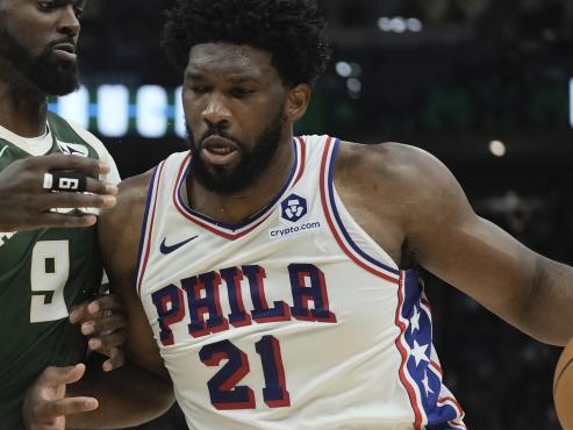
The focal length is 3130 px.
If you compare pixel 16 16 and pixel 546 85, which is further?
pixel 546 85

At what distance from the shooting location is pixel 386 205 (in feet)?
28.0

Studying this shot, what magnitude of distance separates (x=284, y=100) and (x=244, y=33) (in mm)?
222

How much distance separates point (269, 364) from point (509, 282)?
0.83 m

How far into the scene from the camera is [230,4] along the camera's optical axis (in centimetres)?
866

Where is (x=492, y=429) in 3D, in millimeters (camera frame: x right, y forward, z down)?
(2675, 40704, 2788)

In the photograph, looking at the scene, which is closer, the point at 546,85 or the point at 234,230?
the point at 234,230

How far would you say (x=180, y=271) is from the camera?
28.2 ft

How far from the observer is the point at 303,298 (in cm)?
840

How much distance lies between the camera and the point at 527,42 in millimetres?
44161

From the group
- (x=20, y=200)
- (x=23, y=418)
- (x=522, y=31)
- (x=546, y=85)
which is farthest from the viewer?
(x=522, y=31)

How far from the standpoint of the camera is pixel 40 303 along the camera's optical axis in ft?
28.6

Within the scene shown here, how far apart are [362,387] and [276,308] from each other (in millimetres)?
322

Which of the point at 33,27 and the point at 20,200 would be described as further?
the point at 33,27

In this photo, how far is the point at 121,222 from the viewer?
8.96m

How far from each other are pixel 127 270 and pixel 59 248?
0.72 feet

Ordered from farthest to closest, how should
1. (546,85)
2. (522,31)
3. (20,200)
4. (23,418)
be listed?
(522,31)
(546,85)
(23,418)
(20,200)

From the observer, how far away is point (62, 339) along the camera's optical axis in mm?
8877

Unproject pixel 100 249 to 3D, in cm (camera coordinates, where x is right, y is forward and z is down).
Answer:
(-54, 909, 10)

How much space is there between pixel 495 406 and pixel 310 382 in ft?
110

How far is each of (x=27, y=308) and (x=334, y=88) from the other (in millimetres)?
34791

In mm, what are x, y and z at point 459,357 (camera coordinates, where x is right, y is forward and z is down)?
(2452, 44329, 2016)

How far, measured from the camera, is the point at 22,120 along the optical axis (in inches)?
355
